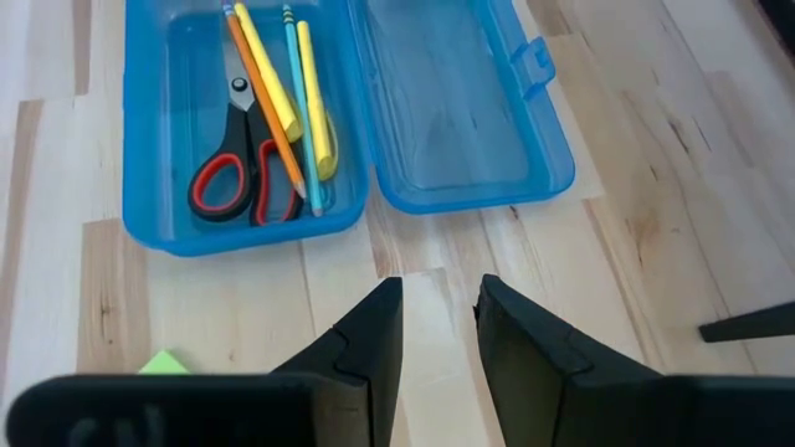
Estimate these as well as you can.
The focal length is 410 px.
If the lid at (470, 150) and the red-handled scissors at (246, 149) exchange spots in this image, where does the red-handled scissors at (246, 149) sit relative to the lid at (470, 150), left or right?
right
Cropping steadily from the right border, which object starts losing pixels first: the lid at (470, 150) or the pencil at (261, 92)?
the lid
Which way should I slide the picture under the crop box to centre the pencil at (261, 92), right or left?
right
